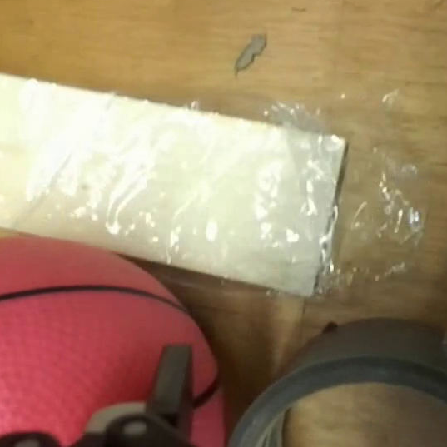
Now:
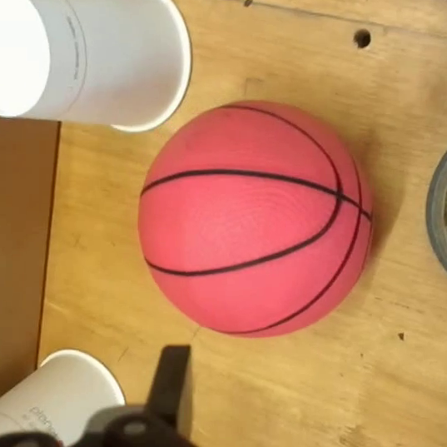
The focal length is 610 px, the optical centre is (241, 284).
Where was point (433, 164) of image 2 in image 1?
out of view
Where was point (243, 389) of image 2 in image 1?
out of view
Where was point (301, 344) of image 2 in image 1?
out of view
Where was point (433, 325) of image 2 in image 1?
out of view
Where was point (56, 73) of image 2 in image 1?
out of view
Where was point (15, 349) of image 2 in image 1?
out of view
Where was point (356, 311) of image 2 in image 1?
out of view
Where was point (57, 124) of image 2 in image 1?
out of view
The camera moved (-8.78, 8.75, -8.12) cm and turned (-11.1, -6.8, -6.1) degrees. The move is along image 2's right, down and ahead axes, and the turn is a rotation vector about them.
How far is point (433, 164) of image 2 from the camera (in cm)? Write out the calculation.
Match in image 1: out of view, so can't triangulate
Depth by eye ≈ 32.6 cm
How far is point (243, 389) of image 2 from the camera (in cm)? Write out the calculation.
Match in image 1: out of view, so can't triangulate
Depth by eye ≈ 42.1 cm
